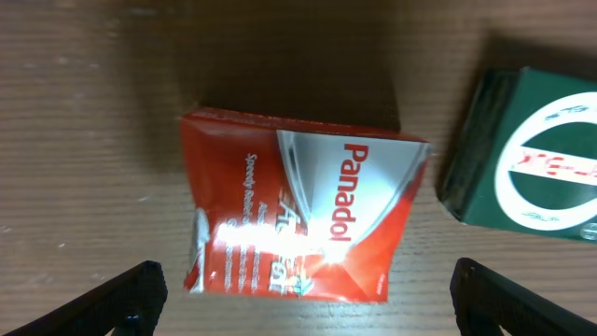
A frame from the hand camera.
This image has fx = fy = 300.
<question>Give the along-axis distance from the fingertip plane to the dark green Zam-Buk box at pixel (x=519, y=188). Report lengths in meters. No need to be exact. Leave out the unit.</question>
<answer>0.03</answer>
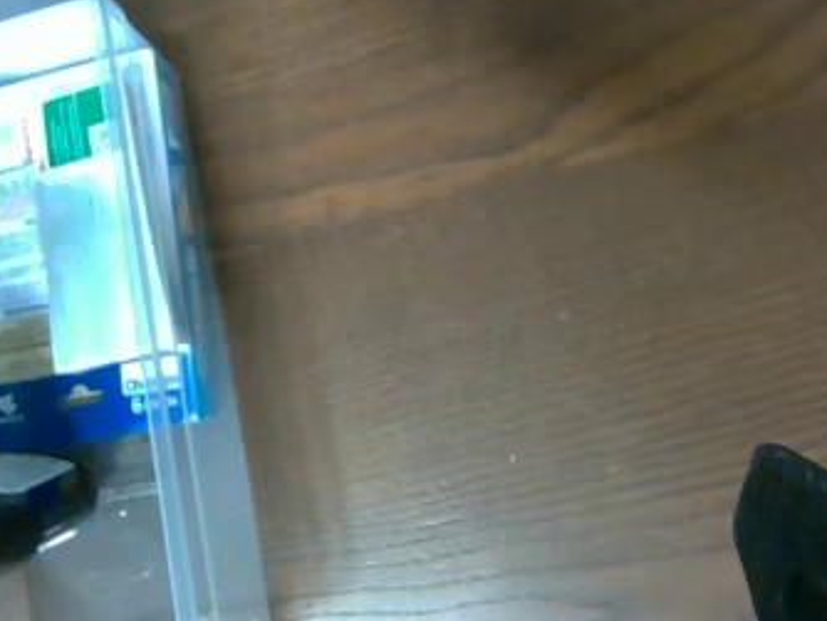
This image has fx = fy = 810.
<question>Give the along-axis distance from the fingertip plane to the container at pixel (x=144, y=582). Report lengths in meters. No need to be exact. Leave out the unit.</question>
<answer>0.18</answer>
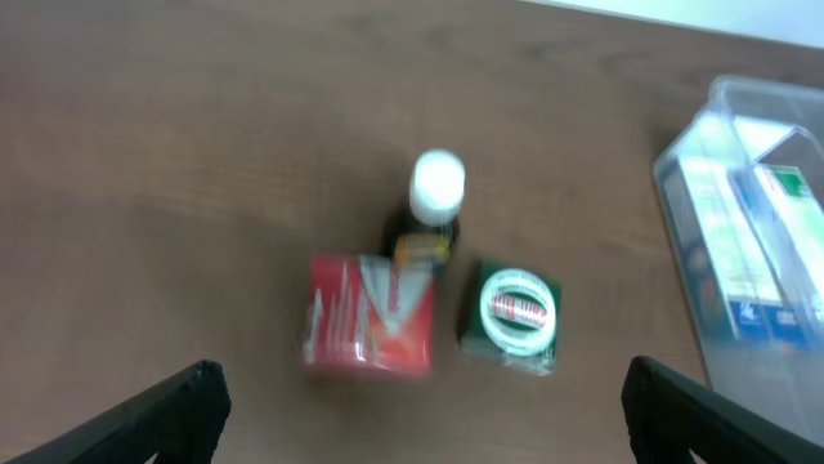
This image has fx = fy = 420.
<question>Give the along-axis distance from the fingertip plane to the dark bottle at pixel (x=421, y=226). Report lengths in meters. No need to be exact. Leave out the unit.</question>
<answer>0.17</answer>
